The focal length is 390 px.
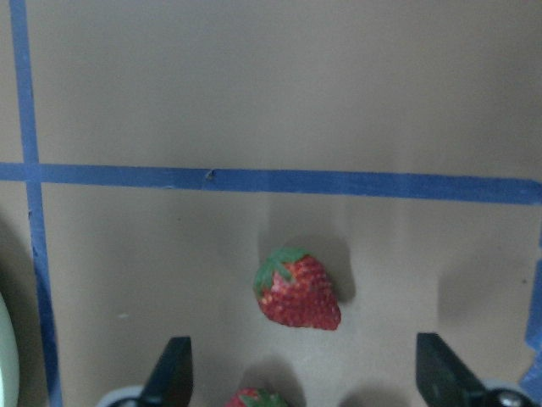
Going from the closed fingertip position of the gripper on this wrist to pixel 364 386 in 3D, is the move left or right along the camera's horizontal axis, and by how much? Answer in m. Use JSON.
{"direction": "right", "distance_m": 0.029}

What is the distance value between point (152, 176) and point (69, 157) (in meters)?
0.047

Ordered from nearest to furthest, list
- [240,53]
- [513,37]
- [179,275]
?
1. [513,37]
2. [240,53]
3. [179,275]

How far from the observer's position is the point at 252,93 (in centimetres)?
16.5

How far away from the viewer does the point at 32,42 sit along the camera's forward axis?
0.189 meters

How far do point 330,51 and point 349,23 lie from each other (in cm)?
1.2

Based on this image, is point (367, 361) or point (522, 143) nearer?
point (522, 143)

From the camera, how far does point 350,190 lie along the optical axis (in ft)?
0.531

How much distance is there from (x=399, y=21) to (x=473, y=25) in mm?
26

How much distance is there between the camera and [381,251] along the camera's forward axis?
0.535ft

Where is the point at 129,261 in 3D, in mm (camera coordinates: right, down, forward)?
(-71, 28, 196)

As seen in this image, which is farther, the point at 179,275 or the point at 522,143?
the point at 179,275

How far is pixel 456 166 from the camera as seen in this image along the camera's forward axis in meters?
0.150

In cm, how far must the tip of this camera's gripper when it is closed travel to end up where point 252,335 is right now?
3.3

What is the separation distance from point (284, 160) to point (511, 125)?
0.283ft

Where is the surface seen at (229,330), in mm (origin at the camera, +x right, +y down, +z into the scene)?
(-21, 60, 188)

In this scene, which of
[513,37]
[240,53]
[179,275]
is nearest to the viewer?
[513,37]

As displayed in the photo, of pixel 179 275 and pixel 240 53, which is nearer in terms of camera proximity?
pixel 240 53

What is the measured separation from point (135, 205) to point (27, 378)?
0.131 meters

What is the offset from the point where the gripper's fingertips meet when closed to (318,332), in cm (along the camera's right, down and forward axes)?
(0.8, 0.0, 1.6)

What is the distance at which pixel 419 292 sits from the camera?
162 mm

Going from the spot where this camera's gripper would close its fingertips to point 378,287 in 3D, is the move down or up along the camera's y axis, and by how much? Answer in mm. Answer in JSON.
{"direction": "up", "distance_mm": 23}

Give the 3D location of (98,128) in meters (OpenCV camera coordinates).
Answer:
(-0.083, -0.036, 0.187)

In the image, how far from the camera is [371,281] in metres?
0.166

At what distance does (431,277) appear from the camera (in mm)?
160

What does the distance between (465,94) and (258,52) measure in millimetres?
82

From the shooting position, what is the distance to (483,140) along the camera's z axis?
0.146 metres
